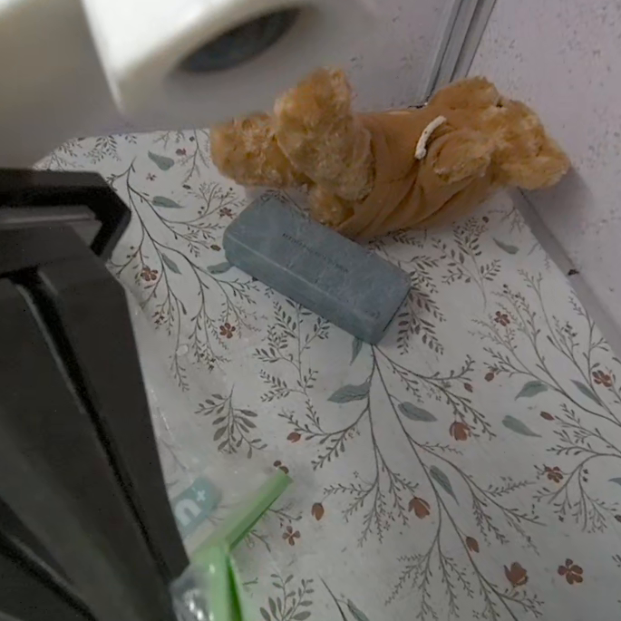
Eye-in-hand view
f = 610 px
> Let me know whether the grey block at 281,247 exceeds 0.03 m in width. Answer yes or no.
yes
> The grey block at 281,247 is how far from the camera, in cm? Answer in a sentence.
The distance between the lens and the grey block at 281,247 is 53.3 cm.
